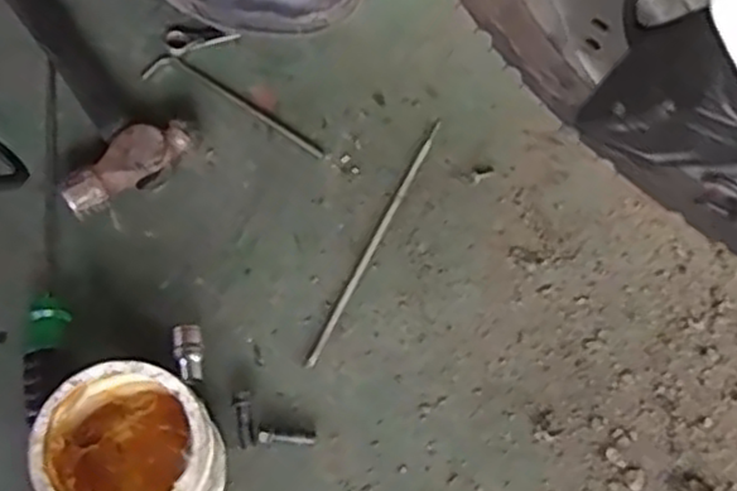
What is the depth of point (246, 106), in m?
0.614
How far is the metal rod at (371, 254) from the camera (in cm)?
57.4
